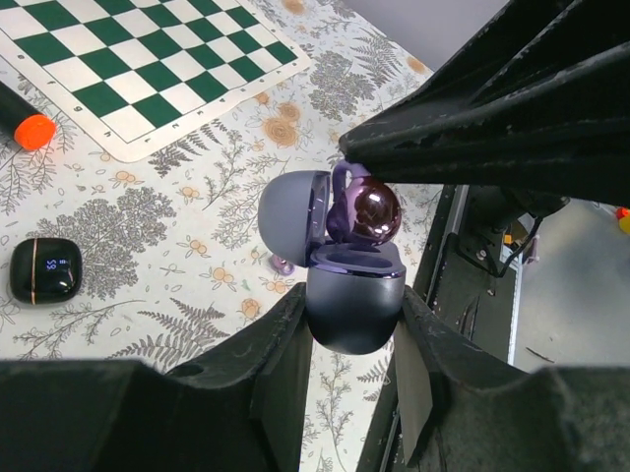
estimated depth of the open lilac charging case @ [285, 208] ... 4.3 inches
est. distance the glossy purple earbud @ [372, 211] to the open lilac charging case @ [285, 208] ... 0.9 inches
the surface at [59, 53] to the surface at [363, 141] straight line ... 18.6 inches
